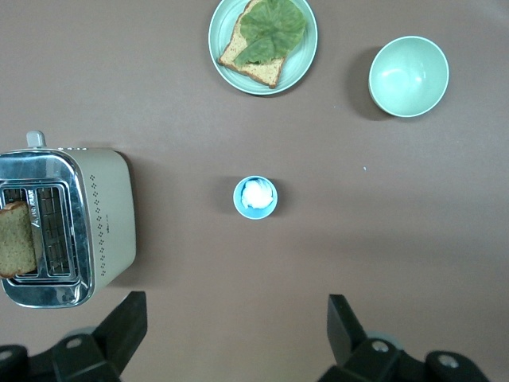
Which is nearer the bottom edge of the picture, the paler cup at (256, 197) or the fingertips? The fingertips
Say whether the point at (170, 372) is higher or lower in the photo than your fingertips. Lower
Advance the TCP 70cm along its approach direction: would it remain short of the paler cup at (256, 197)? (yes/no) No
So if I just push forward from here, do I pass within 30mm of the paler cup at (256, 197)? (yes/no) Yes
